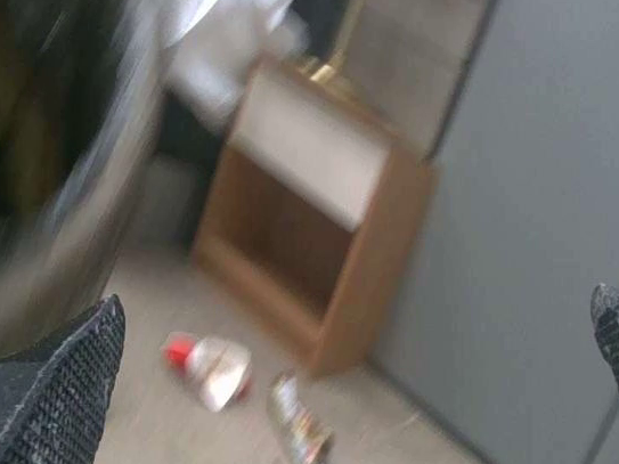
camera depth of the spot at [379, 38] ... 142.1 centimetres
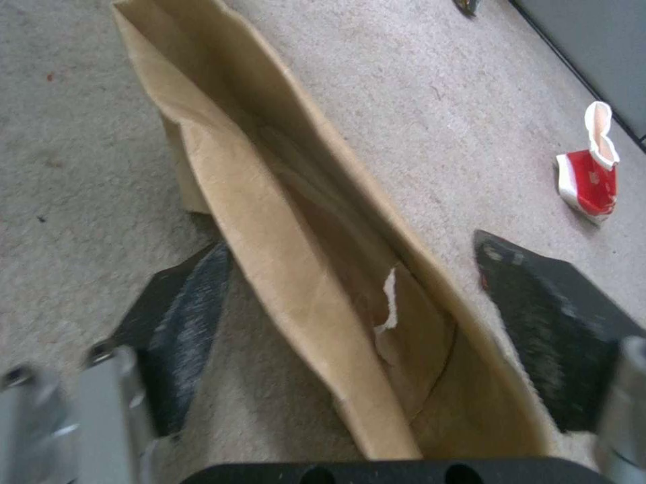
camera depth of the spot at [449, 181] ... 33.1 centimetres
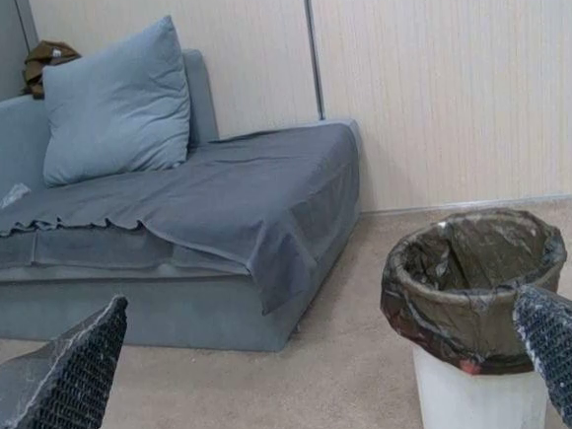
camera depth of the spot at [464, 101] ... 154.7 centimetres
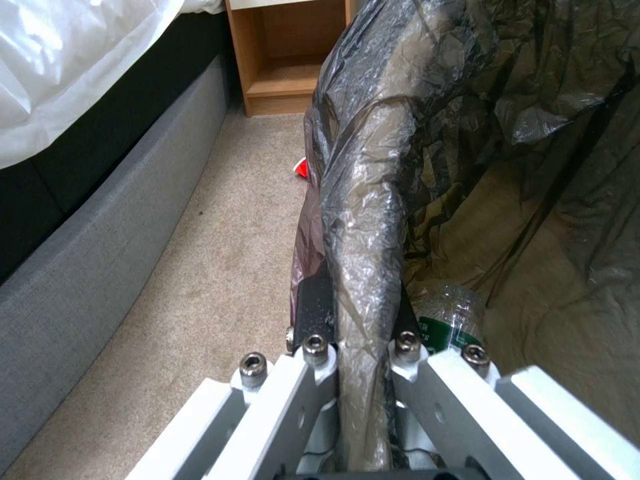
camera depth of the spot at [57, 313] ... 53.0 centimetres
